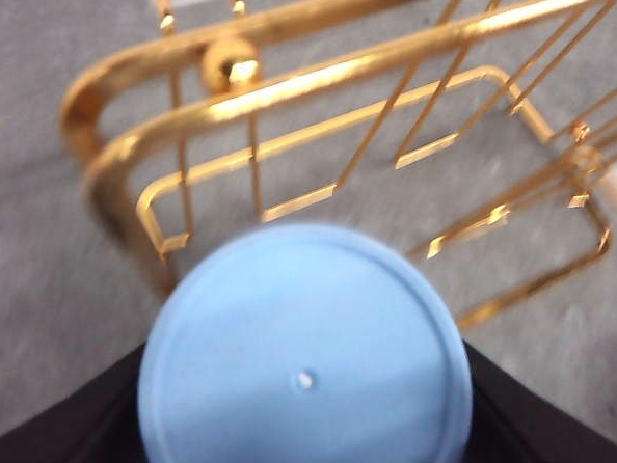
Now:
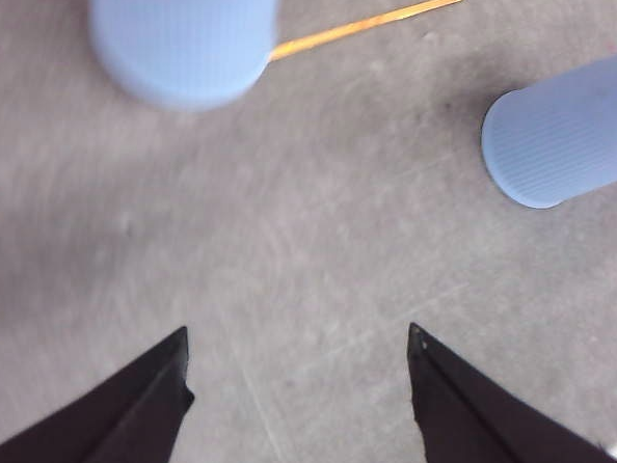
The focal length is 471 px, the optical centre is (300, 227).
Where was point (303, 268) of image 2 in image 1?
out of view
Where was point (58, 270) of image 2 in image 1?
out of view
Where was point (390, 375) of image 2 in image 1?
out of view
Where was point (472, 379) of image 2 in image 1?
on the gripper
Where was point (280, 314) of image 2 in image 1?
out of view
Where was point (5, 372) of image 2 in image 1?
out of view
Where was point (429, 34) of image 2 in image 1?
[570, 307]
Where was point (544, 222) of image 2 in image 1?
out of view
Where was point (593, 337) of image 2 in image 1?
out of view
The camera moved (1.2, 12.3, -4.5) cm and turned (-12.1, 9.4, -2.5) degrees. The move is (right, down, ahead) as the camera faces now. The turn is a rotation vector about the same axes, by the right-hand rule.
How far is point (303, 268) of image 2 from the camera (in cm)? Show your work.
Match in image 1: out of view, so can't triangulate
Depth ~ 27.8 cm
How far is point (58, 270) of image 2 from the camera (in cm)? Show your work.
Match in image 1: out of view, so can't triangulate
Depth ~ 24.1 cm
